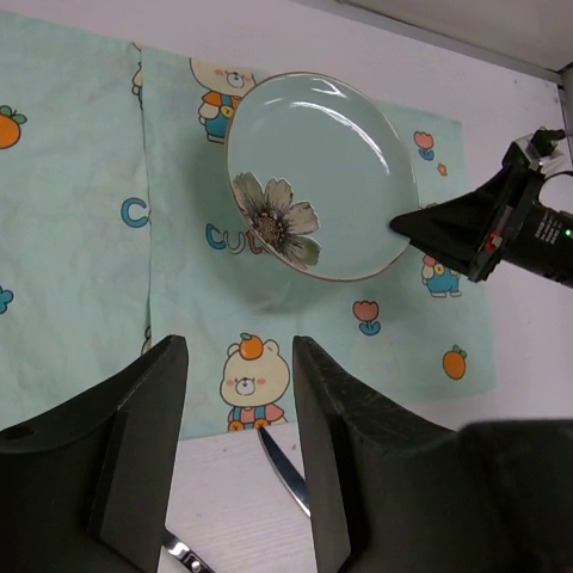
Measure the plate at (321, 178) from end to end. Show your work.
Actual size ~ 19.6 cm
Edges: (253, 90), (390, 264)
Size in pixels = sqrt((390 - 253)**2 + (264 - 90)**2) = 221 px
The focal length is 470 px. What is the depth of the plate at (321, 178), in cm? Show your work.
Distance from the camera = focal length * actual size / size in pixels = 470 * 19.6 / 221 = 41.7 cm
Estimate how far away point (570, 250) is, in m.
0.392
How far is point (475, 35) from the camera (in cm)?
67.7
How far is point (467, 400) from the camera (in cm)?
55.2
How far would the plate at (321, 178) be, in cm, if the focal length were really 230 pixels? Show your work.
Distance from the camera = focal length * actual size / size in pixels = 230 * 19.6 / 221 = 20.4 cm
